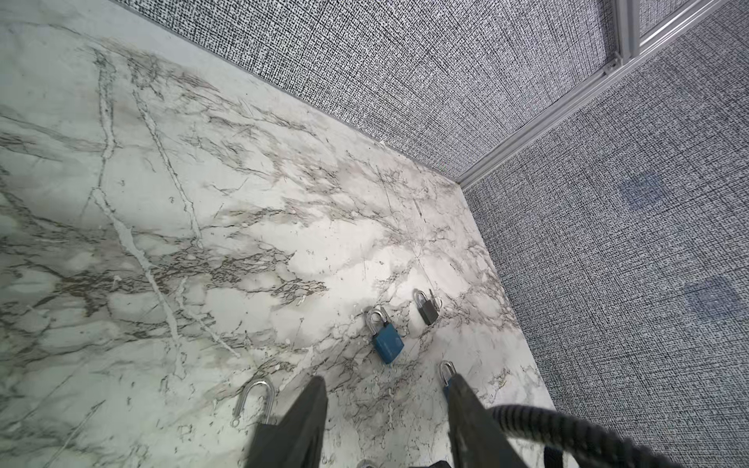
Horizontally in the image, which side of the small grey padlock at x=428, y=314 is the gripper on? left
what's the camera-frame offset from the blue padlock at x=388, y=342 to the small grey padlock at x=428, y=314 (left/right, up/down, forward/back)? right by 6.4 centimetres / up by 0.9 centimetres / forward by 8.9 centimetres
